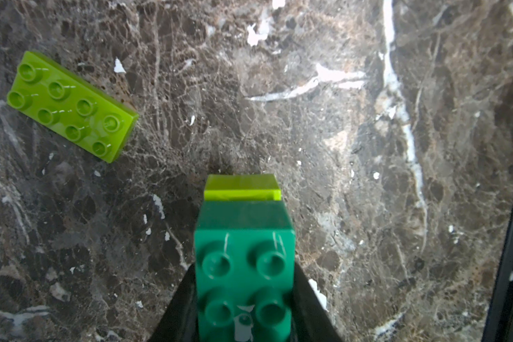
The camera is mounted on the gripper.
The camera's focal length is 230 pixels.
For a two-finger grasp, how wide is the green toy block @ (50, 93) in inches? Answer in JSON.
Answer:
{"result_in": 1.3}
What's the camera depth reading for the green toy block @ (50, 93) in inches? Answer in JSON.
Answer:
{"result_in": 4.9}
